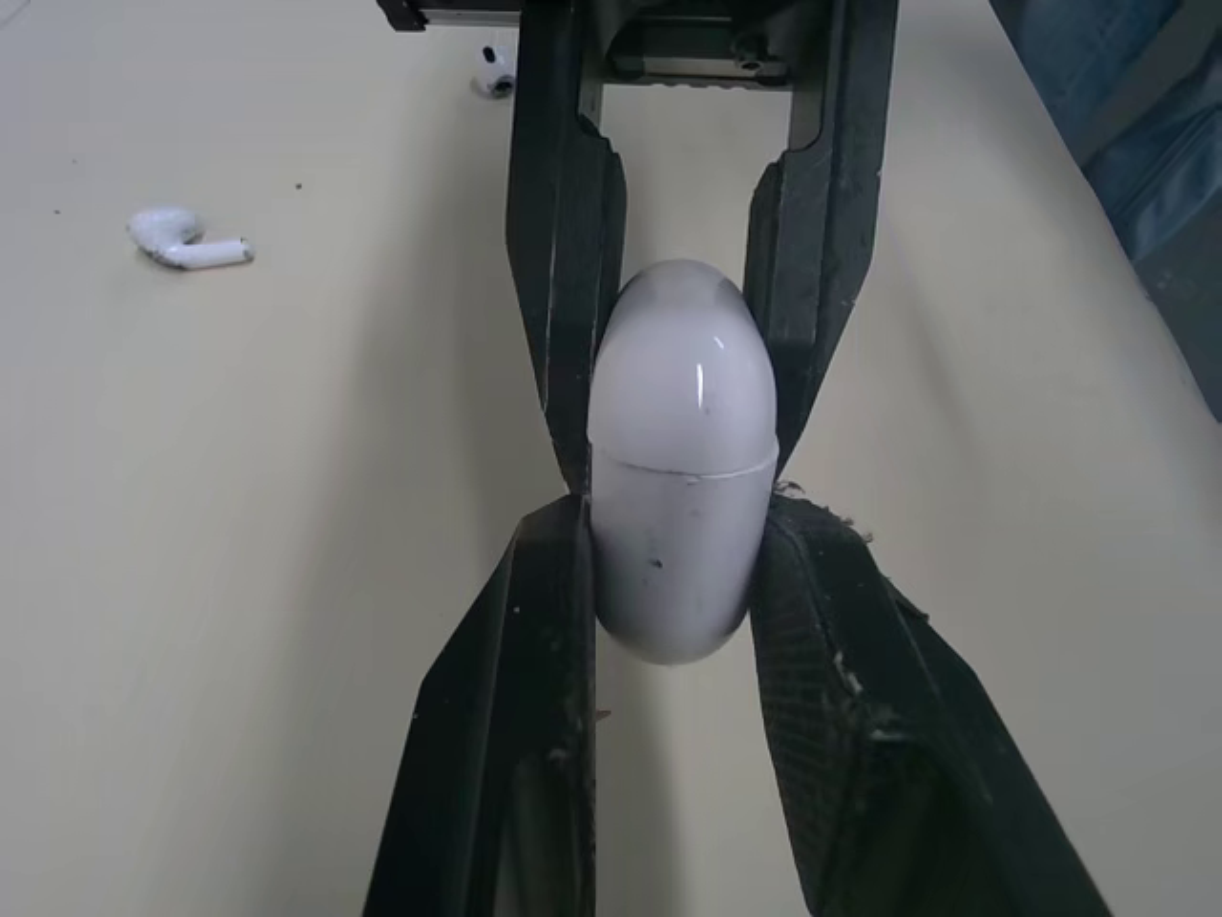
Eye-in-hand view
measured distance the small white earbud to the glossy white oval earbud case (metres) ... 0.19
the glossy white oval earbud case grip opening (metres) ... 0.02
the glossy white oval earbud case len (metres) ... 0.05
